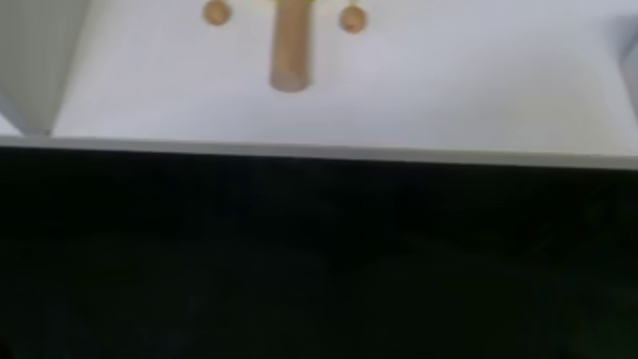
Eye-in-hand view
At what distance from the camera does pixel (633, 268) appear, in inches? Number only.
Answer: 12.6
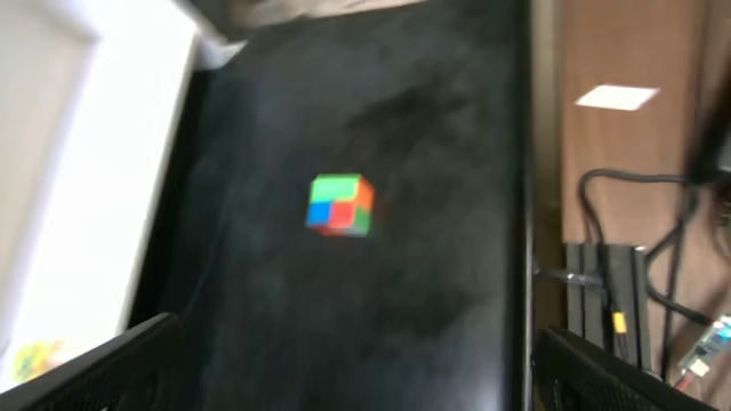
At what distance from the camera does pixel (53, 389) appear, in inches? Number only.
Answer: 2.4
